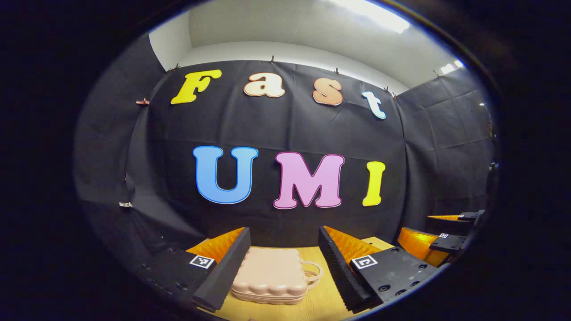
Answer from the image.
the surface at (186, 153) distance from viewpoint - 62 cm
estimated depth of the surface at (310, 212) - 69 cm
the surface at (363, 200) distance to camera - 72 cm
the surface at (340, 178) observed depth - 71 cm
